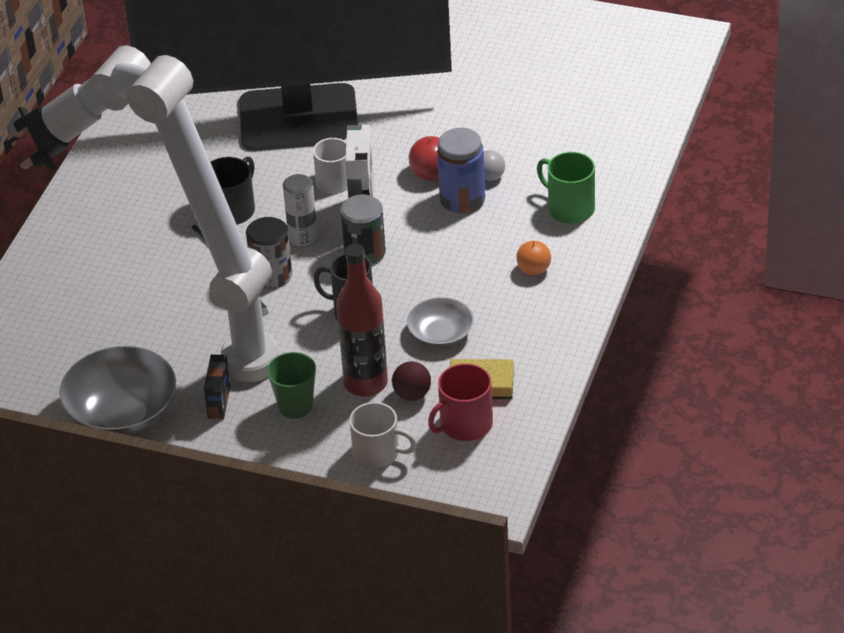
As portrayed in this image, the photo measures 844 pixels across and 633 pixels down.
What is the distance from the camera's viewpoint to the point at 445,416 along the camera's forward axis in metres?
4.63

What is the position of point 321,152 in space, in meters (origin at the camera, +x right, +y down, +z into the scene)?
(-0.184, -0.300, 5.113)

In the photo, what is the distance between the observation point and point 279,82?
17.065 feet

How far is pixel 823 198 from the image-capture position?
563.3cm

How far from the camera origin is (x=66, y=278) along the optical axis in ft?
16.33

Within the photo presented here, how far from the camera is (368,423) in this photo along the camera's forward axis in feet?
15.24

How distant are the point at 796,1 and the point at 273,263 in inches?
46.24

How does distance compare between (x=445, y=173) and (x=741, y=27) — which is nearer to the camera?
(x=445, y=173)

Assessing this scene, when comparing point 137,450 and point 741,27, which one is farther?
point 741,27

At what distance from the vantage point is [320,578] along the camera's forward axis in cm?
451.2

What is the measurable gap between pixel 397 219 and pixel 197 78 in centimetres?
47.3

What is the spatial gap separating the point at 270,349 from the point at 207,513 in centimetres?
39.6

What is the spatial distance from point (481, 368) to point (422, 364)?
4.75 inches

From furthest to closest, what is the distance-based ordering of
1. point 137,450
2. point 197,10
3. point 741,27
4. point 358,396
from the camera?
1. point 741,27
2. point 197,10
3. point 358,396
4. point 137,450

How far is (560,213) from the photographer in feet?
16.45

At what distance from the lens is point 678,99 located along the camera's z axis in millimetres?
5260

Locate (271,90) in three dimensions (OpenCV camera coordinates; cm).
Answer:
(-28.5, -42.9, 531.8)
